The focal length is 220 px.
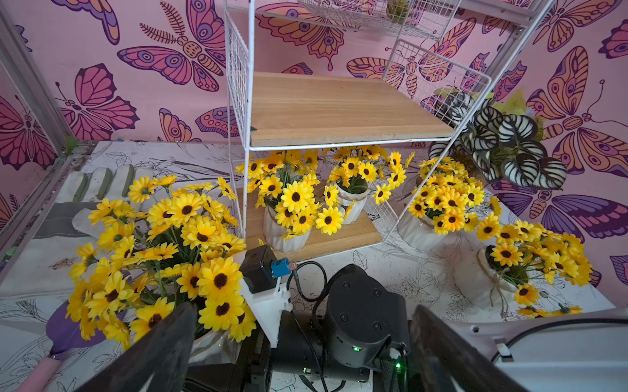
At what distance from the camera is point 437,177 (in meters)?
0.454

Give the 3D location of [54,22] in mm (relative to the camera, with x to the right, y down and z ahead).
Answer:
(-477, -305, 418)

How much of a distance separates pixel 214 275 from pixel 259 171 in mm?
149

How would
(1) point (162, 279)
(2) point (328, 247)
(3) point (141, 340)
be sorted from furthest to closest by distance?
(2) point (328, 247)
(1) point (162, 279)
(3) point (141, 340)

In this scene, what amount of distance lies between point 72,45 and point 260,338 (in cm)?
64.0

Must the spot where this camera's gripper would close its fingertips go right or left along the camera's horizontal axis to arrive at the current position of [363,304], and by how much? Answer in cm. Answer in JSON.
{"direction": "right", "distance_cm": 5.2}

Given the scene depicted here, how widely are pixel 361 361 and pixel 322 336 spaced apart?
2.02 inches

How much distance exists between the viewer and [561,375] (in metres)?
0.160

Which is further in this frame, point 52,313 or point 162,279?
point 52,313

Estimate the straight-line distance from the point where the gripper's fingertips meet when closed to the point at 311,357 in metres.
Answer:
0.171

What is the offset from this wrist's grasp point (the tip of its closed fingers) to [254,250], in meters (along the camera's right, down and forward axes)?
(-0.049, 0.005, 0.124)

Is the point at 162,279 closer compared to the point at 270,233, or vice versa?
the point at 162,279

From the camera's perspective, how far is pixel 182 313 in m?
0.084

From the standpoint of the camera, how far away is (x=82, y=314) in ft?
0.677

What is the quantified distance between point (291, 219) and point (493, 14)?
73.3cm

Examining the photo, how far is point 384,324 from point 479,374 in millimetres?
134

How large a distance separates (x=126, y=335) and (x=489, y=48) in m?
1.012

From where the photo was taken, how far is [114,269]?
233 millimetres

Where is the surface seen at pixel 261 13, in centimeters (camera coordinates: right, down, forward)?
(-9.4, -37.3, 49.1)

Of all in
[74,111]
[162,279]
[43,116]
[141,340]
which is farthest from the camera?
[74,111]

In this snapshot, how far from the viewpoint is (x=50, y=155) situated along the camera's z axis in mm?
495

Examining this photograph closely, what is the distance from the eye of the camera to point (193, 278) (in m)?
0.229

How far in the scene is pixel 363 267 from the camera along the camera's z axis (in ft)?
1.406

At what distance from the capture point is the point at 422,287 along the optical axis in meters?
0.422

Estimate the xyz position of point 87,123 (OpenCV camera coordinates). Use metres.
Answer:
(-0.534, -0.157, 0.542)

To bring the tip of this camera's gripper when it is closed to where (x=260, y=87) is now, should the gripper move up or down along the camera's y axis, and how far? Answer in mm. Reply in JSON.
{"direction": "up", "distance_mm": 189}

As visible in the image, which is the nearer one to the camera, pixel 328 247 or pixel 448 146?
pixel 448 146
